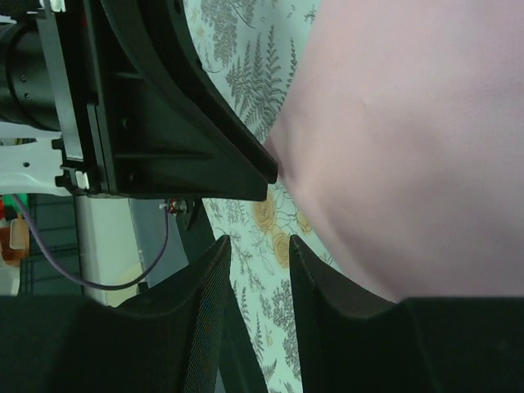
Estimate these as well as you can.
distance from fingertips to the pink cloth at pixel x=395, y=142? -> 76 mm
